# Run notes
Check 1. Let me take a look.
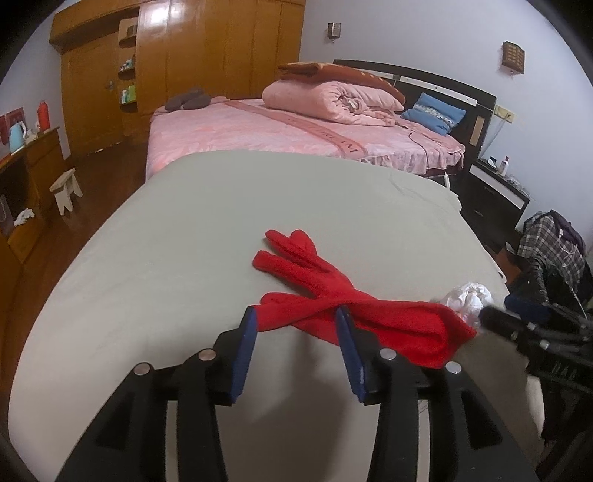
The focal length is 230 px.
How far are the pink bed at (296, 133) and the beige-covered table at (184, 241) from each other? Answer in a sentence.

A straight line from the pink bed at (296, 133) to the beige-covered table at (184, 241) would be 70.7 centimetres long.

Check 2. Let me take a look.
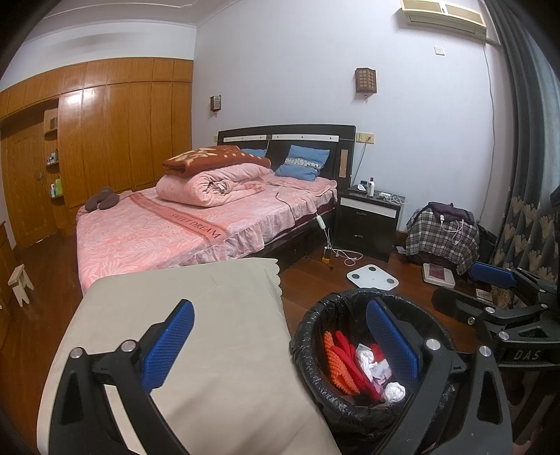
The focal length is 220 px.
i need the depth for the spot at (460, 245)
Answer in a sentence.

From the look of it, the spot at (460, 245) is 117.2 centimetres from the camera.

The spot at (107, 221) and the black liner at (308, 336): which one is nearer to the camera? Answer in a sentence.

Of the spot at (107, 221) and the black liner at (308, 336), the shallower in depth is the black liner at (308, 336).

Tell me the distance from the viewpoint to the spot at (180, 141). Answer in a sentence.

The scene depth at the spot at (180, 141) is 303.0 centimetres.

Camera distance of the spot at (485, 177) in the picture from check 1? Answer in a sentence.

The camera is separated from the spot at (485, 177) in the picture from check 1 by 102.6 centimetres.

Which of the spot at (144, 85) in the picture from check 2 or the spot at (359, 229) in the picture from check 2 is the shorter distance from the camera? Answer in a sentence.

From the camera's viewpoint, the closer of the spot at (144, 85) in the picture from check 2 and the spot at (359, 229) in the picture from check 2 is the spot at (359, 229) in the picture from check 2.

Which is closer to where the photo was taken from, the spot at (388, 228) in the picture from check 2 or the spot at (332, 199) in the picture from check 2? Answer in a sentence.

Between the spot at (388, 228) in the picture from check 2 and the spot at (332, 199) in the picture from check 2, the one closer to the camera is the spot at (388, 228) in the picture from check 2.

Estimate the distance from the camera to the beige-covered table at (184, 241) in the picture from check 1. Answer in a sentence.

The distance between the lens and the beige-covered table at (184, 241) in the picture from check 1 is 21.3 centimetres.

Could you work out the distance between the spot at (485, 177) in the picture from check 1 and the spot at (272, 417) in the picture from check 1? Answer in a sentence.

The Euclidean distance from the spot at (485, 177) in the picture from check 1 to the spot at (272, 417) in the picture from check 1 measures 164.6 centimetres.

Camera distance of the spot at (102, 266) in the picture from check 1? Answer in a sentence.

The distance from the camera to the spot at (102, 266) in the picture from check 1 is 17.3 centimetres.

